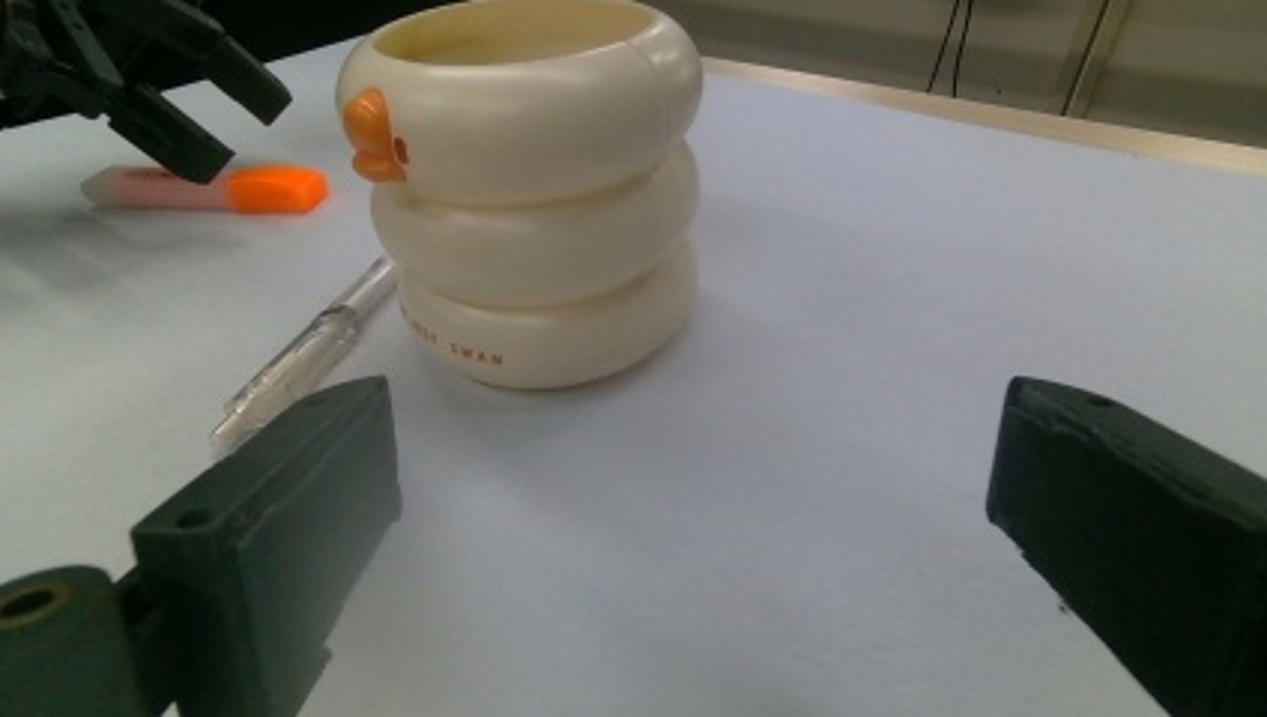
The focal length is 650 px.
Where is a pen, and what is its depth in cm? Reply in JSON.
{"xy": [297, 368], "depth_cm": 21.1}
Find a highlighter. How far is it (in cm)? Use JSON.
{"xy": [252, 189], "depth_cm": 31.5}
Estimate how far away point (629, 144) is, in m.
0.16
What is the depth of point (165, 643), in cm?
5.8
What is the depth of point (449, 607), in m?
0.15
